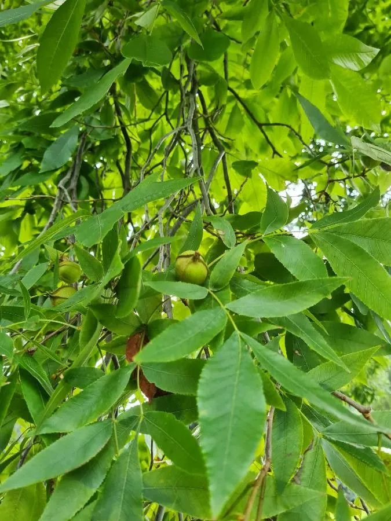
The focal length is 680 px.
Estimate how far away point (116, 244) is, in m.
0.687
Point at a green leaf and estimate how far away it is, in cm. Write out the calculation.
Position in the image: (229, 417)
Endpoints: (216, 514), (234, 332)
Span in pixels = sqrt((234 - 216)^2 + (514 - 332)^2) = 183 px
Real span ≈ 13.0 cm
Depth = focal length * real span / span in pixels = 680 * 13.0 / 183 = 48.3 cm
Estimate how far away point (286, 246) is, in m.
0.709
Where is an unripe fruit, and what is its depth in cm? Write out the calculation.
Position in the image: (191, 267)
Endpoints: (181, 253), (203, 283)
Span in pixels = sqrt((203 - 181)^2 + (283 - 253)^2) = 37 px
Real span ≈ 3.7 cm
Depth = focal length * real span / span in pixels = 680 * 3.7 / 37 = 68.0 cm
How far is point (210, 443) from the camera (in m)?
0.465
